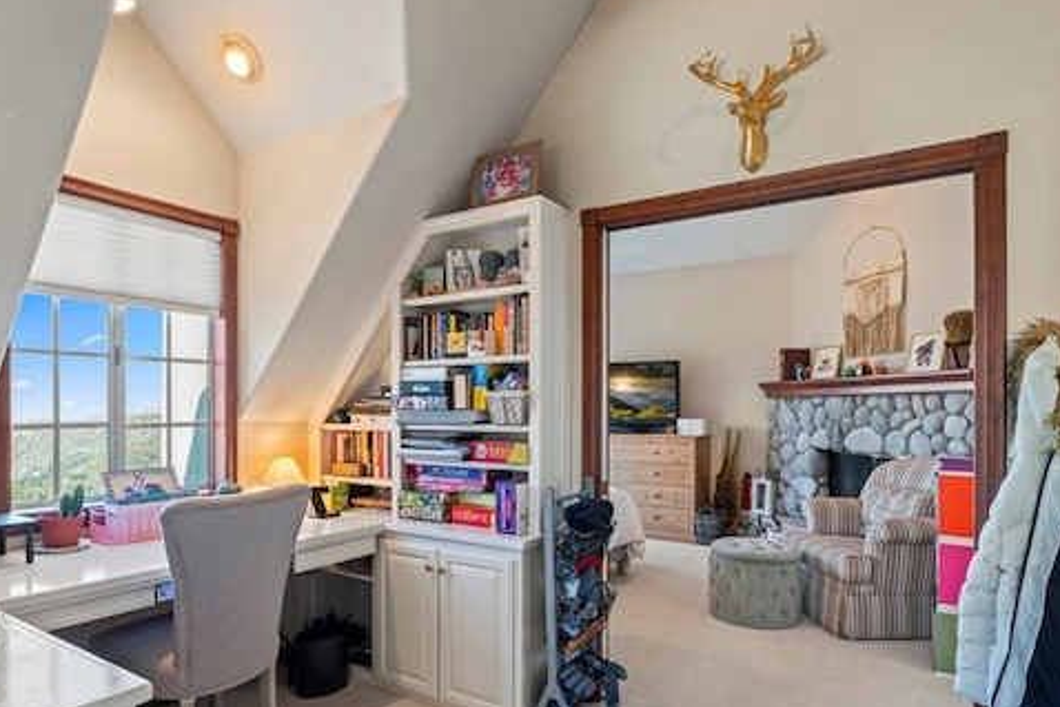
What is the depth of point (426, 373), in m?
2.934
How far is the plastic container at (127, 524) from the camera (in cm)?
252.3
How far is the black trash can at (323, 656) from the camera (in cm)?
292.4
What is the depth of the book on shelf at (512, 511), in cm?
263.9
